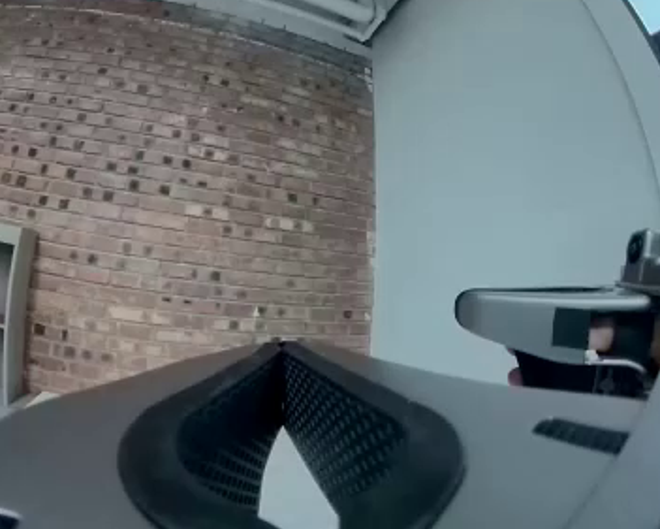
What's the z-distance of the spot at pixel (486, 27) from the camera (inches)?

Approximately 32.8 inches.

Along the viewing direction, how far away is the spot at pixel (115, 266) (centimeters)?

Approximately 81.7 centimeters.

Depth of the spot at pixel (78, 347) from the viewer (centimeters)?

Approximately 75.3 centimeters.

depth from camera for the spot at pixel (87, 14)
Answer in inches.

Approximately 26.3 inches.

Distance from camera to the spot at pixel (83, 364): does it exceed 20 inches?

Yes.

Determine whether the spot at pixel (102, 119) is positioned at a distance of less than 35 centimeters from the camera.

No.

